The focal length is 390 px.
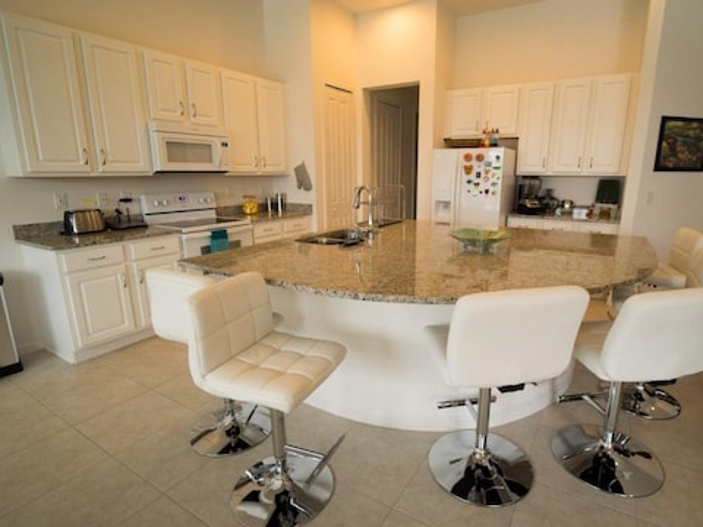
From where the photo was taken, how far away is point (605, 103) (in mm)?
3908

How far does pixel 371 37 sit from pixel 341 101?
86cm

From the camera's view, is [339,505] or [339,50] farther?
[339,50]

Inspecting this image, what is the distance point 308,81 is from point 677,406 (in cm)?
438

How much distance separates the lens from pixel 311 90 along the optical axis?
4433mm

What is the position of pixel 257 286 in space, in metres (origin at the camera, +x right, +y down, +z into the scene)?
(-0.39, 0.10, 1.72)

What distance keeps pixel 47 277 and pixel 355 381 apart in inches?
96.7

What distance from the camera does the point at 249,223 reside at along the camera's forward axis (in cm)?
402

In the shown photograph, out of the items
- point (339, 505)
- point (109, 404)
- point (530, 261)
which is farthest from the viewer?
point (109, 404)

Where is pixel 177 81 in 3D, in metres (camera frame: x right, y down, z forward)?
(-1.52, -1.62, 3.66)

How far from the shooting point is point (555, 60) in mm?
4429

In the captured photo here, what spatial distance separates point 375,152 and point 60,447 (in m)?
4.49

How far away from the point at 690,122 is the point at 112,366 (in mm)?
5482

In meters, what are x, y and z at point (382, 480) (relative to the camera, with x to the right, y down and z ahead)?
(0.15, 1.00, 1.80)

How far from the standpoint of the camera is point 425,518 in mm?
1592

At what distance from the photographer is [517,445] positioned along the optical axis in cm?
195

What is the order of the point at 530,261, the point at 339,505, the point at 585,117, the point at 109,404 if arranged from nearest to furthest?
the point at 339,505, the point at 530,261, the point at 109,404, the point at 585,117

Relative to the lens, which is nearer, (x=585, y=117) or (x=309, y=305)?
(x=309, y=305)

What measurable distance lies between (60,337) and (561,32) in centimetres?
572

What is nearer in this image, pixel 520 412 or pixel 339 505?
pixel 339 505

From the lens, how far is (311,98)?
4.45 m

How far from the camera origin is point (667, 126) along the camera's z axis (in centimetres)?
356

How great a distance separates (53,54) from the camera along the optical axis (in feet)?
9.67
